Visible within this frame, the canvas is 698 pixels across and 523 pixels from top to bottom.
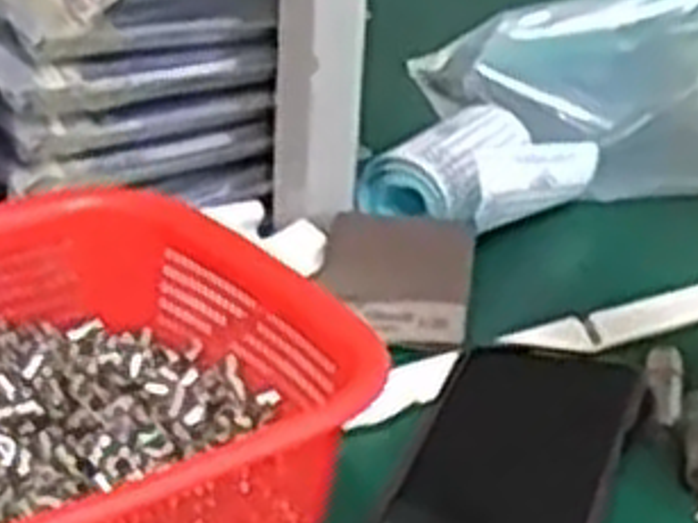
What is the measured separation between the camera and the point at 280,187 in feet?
2.706

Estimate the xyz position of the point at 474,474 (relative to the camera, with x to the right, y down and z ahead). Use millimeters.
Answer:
(47, 80, 601)

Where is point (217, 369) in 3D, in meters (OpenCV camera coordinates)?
(-0.052, 0.043, 0.636)

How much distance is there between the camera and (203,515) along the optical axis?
0.514 m

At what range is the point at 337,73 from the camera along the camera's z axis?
2.596ft

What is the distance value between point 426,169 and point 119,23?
17.9cm

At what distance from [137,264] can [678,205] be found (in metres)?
0.345

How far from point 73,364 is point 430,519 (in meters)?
0.157

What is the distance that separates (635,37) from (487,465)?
0.379 meters

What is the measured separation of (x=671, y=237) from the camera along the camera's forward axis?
0.900m

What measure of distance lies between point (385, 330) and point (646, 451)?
0.439ft

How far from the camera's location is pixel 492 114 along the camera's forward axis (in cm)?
86.8

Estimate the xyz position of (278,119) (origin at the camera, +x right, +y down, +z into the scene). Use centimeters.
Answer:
(-3.5, -7.1, 80.7)

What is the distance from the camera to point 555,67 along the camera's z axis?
3.110 ft

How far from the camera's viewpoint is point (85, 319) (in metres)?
0.685

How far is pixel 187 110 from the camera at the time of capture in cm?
78.2

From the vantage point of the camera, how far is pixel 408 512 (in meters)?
0.578
